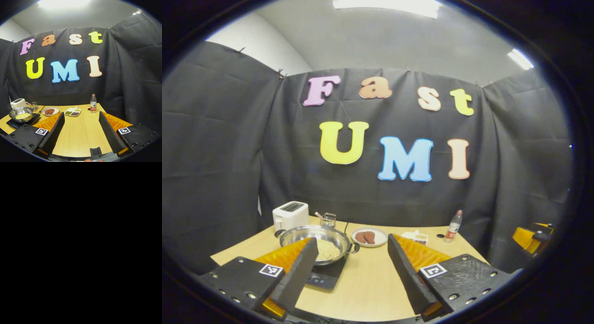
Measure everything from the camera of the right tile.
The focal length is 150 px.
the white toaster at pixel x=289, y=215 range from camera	586 millimeters
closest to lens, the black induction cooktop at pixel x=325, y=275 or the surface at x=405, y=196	The black induction cooktop at pixel x=325, y=275
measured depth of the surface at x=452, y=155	978 millimeters
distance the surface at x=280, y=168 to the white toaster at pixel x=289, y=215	547 millimeters
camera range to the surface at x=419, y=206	971 millimeters
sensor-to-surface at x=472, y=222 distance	955 millimeters
